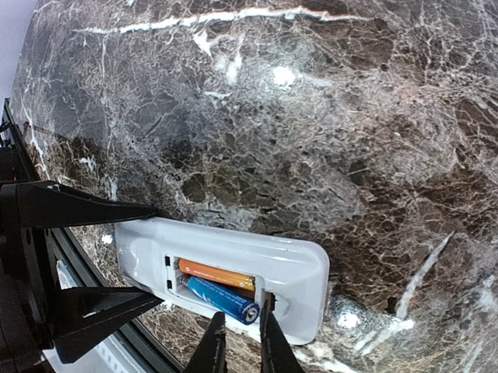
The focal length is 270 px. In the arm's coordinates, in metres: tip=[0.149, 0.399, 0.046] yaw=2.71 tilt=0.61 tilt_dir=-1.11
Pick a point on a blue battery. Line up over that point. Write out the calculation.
Blue battery: pixel (241, 308)
Spot straight below the gripper: (258, 306)
Error right in the image ≈ -0.006 m
Error up in the image ≈ 0.001 m
Image right, in the arm's axes = (cos(yaw), sin(yaw)) = (cos(2.71), sin(2.71)) = (-0.908, 0.418)
Image up, in the arm's axes = (-sin(yaw), cos(yaw)) = (-0.418, -0.908)
Move = error right × image right + error up × image up = -0.006 × (-0.908, 0.418) + 0.001 × (-0.418, -0.908) = (0.005, -0.003) m
Goal = tip + move = (0.149, 0.399) + (0.005, -0.003) = (0.154, 0.396) m
Distance to move = √(0.005² + (-0.003)²) = 0.006 m
Lined up before the move (within 0.02 m)? 0.006 < 0.02, so yes
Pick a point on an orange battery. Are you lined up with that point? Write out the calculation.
Orange battery: pixel (227, 277)
Spot straight below the gripper: (258, 306)
Error right in the image ≈ -0.016 m
Error up in the image ≈ 0.010 m
Image right, in the arm's axes = (cos(yaw), sin(yaw)) = (cos(2.71), sin(2.71)) = (-0.908, 0.418)
Image up, in the arm's axes = (-sin(yaw), cos(yaw)) = (-0.418, -0.908)
Move = error right × image right + error up × image up = -0.016 × (-0.908, 0.418) + 0.010 × (-0.418, -0.908) = (0.010, -0.016) m
Goal = tip + move = (0.149, 0.399) + (0.010, -0.016) = (0.159, 0.383) m
Distance to move = √(0.010² + (-0.016)²) = 0.019 m
Lined up (within 0.02 m)? 0.019 < 0.02, so yes
